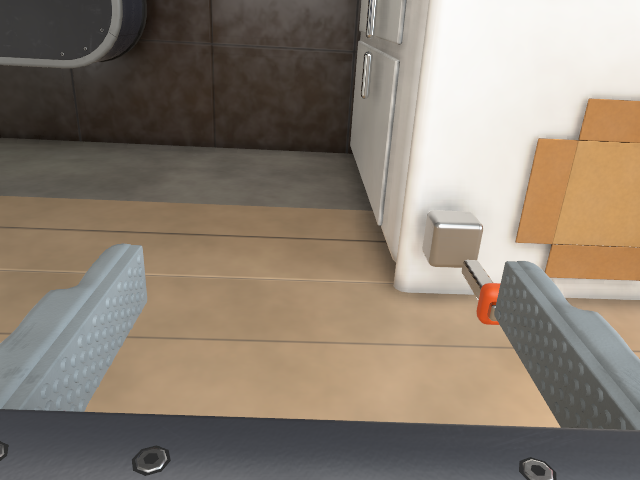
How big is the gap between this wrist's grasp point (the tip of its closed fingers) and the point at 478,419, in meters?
0.403

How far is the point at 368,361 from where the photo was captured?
576 millimetres

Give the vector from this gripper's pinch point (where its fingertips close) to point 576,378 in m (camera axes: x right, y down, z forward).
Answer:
(0.056, 0.018, -0.047)

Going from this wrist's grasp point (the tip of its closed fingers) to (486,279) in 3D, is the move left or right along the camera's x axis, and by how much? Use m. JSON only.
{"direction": "right", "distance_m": 0.166}

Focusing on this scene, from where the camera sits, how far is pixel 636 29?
595mm

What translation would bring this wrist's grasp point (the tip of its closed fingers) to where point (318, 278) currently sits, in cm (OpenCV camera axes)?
(-0.3, 4.3, 58.6)

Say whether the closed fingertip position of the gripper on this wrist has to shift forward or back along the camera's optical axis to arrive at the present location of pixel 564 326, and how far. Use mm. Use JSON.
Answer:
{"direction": "back", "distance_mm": 36}

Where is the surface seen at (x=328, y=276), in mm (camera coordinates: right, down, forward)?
(12, 53, 757)

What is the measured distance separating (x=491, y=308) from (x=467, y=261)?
90mm

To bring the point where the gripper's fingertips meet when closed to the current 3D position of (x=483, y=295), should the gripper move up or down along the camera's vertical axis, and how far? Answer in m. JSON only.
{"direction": "down", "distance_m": 0.039}

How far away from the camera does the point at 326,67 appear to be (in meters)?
1.341

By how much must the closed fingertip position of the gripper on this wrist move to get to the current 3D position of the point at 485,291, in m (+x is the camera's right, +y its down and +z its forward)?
(0.154, 0.035, 0.322)

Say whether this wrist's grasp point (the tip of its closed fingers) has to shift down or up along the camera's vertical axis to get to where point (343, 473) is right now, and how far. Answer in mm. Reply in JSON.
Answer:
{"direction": "down", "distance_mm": 17}

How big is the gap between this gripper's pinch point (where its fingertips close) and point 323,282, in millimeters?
578

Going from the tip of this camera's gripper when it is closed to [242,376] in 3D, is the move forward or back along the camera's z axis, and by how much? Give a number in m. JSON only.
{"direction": "forward", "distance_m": 0.377}

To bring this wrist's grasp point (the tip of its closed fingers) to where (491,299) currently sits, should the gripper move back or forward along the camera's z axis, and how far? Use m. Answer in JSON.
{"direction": "forward", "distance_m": 0.319}

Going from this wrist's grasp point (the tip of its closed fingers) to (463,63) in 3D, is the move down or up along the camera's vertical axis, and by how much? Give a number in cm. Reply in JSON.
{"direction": "up", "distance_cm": 21.8}

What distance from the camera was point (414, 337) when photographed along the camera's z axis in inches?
24.56
